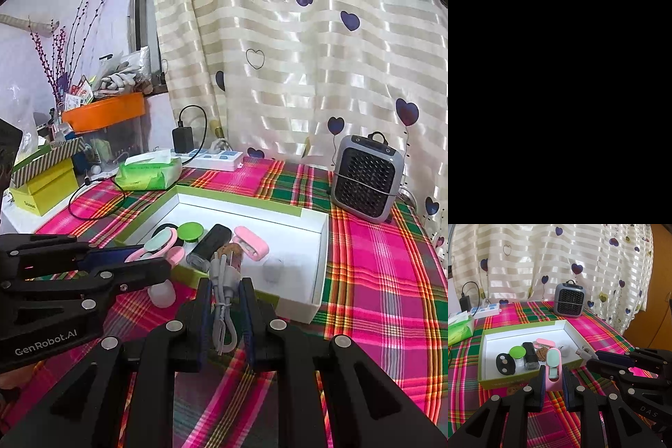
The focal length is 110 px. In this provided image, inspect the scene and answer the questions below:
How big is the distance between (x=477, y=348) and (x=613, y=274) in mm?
799

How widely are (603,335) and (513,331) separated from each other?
301 millimetres

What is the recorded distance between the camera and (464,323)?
0.708ft

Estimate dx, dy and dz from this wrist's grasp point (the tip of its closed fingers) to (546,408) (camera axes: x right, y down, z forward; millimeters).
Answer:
(-12, 80, 16)

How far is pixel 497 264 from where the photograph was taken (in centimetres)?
30.5

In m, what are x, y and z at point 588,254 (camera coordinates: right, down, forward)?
(0.157, -0.431, 0.426)

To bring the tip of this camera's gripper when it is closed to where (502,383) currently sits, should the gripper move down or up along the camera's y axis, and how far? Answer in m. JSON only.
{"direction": "down", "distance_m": 0.038}

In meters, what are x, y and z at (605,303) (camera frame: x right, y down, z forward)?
(0.330, -0.237, 0.693)

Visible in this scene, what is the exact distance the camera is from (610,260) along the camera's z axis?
48.6 centimetres

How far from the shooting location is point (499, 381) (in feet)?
0.46

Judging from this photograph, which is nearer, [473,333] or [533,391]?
[533,391]

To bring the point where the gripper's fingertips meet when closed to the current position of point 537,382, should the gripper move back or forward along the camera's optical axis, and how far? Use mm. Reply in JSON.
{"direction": "back", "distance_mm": 41}

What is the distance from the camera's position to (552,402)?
15.6 cm

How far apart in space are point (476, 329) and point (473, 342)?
73 millimetres

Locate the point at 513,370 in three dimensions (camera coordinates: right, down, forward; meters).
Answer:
(-0.089, 0.066, 0.181)

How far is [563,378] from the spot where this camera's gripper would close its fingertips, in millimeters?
35

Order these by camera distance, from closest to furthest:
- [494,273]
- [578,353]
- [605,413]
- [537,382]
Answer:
[605,413], [537,382], [578,353], [494,273]

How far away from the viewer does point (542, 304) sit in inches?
19.94

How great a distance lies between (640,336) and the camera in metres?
0.81

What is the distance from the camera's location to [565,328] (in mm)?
331

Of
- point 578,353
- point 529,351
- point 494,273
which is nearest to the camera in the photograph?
point 578,353

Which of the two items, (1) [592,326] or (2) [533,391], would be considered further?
(1) [592,326]

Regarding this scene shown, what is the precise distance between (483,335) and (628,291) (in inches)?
37.34

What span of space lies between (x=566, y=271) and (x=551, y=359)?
52.5cm

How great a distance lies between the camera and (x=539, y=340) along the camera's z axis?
241 mm

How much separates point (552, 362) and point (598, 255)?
598 millimetres

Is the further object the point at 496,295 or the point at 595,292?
the point at 595,292
